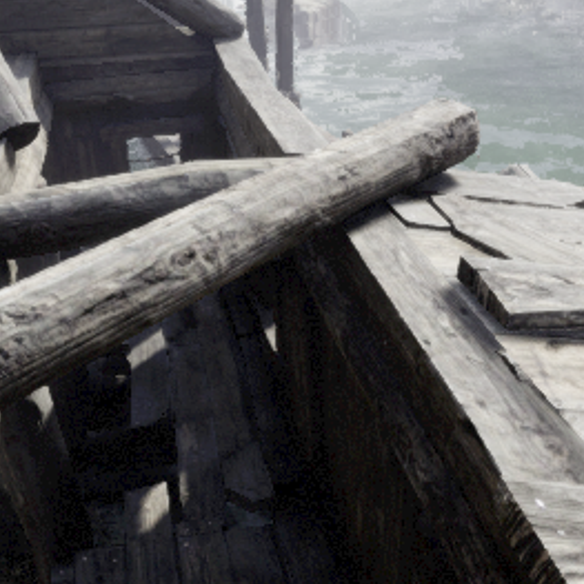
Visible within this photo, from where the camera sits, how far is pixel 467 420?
293 cm

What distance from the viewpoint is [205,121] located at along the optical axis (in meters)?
9.07

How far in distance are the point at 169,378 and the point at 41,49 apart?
4.13 metres

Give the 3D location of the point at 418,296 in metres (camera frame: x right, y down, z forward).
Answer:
(0.58, 0.01, 3.58)

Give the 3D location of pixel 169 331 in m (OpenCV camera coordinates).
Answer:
(-1.54, 0.48, 8.63)

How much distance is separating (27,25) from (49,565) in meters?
5.81

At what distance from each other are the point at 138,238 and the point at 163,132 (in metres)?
6.07

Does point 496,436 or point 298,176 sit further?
point 298,176

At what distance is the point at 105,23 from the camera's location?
793 cm

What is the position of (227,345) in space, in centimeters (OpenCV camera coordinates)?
(-81, 61, 843)

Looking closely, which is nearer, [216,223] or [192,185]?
[216,223]

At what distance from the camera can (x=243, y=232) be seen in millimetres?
3450

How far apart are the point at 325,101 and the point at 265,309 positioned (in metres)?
17.9

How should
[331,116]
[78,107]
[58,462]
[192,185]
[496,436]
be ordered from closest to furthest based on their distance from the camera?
[496,436] → [192,185] → [58,462] → [78,107] → [331,116]

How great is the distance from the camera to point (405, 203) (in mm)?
4412

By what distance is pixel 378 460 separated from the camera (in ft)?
14.6

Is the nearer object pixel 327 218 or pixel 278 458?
pixel 327 218

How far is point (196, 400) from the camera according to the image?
7.54 meters

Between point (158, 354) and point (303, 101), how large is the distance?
1750cm

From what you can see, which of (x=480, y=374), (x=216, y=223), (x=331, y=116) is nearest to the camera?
(x=480, y=374)

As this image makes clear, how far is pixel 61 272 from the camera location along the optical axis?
2.93m

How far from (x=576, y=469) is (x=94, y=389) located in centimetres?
809

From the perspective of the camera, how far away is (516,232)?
424 cm
